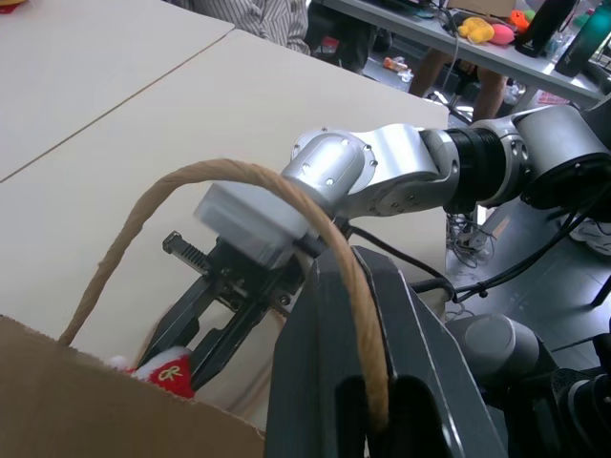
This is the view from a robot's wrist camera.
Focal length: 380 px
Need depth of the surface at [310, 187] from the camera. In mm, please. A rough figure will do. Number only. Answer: 206
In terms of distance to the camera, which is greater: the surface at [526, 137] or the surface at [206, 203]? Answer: surface at [526, 137]
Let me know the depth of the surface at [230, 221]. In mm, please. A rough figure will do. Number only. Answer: 185
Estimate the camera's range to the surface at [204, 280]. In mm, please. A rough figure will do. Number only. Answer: 208
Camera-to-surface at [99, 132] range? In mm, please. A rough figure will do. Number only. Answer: 401
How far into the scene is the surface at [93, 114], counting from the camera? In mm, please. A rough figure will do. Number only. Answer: 419
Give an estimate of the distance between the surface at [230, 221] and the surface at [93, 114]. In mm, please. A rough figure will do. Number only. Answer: 333
